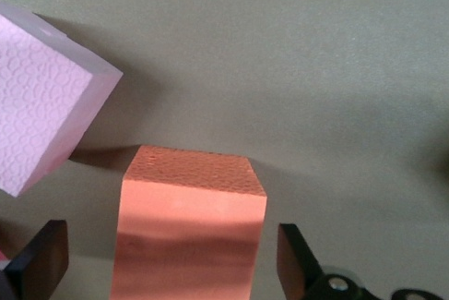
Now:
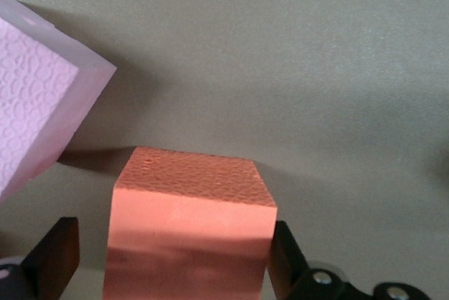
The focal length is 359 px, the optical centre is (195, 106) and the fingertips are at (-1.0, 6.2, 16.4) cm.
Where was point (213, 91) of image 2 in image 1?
[211, 94]
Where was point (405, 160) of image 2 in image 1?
[387, 156]
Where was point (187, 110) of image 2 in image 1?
[187, 111]
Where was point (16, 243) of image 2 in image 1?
[30, 234]
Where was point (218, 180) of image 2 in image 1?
[215, 174]
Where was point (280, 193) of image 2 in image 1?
[273, 187]
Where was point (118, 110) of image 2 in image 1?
[124, 112]
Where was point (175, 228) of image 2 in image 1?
[177, 215]
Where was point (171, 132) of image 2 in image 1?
[173, 132]
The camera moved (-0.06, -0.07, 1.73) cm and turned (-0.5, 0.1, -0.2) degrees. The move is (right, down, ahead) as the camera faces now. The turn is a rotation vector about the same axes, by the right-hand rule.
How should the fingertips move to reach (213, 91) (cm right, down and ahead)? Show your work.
Match in image 1: (211, 94)
Lens distortion: small
Without the rotation = (211, 94) rotated by (0.5, -0.1, 0.2) degrees = (210, 91)
Parallax in x = 210 - 213 = -3 px, too small to triangulate
Depth by eye: about 17.9 cm
Right of the camera = (x - centre x) * depth / focal length = (213 - 195) * 17.9 / 359 = 0.9 cm
Down from the camera = (y - centre y) * depth / focal length = (91 - 106) * 17.9 / 359 = -0.7 cm
Offset = (right, down, depth) - fingertips = (0.9, -0.7, 17.9) - (-1.0, 6.2, 16.4) = (1.9, -6.9, 1.5) cm
If I closed now, would that point be between the fingertips? no
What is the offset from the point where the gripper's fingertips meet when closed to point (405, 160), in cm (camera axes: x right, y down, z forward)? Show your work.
Match in image 1: (387, 156)
Lens distortion: small
Without the rotation = (387, 156) rotated by (0.5, -0.1, 0.2) degrees = (386, 153)
Parallax in x = 386 - 405 = -19 px
Pixels from centre = 386 - 195 = 191 px
Depth = (focal length * move right - pixels from centre * move ahead) / parallax = (359 * (-0.06) - 191 * 1.73) / (-19) = (-21.54 - 330.43) / (-19) = -351.97 / (-19) = 18.5 cm
Right of the camera = (x - centre x) * depth / focal length = (405 - 195) * 18.5 / 359 = 10.8 cm
Down from the camera = (y - centre y) * depth / focal length = (160 - 106) * 18.5 / 359 = 2.8 cm
Offset = (right, down, depth) - fingertips = (10.8, 2.8, 18.5) - (-1.0, 6.2, 16.4) = (11.8, -3.4, 2.1) cm
If I closed now, would that point be between the fingertips? no
